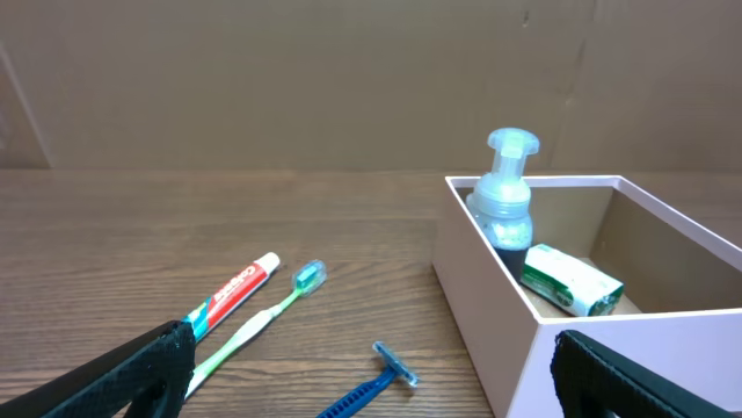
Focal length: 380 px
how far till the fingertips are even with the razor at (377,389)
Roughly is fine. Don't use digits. Eleven centimetres.
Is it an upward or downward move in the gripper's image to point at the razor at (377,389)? Down.
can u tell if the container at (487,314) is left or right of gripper Right.
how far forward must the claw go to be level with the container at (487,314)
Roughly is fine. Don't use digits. Thirteen centimetres.
